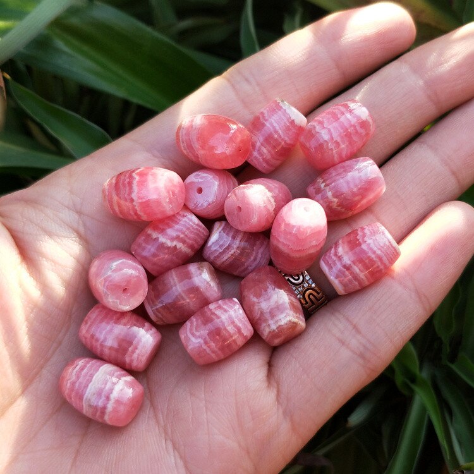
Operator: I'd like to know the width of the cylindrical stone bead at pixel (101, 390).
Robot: 13 millimetres
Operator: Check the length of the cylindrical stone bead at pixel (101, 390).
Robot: 19 millimetres
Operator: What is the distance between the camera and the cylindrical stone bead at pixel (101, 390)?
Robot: 198 millimetres
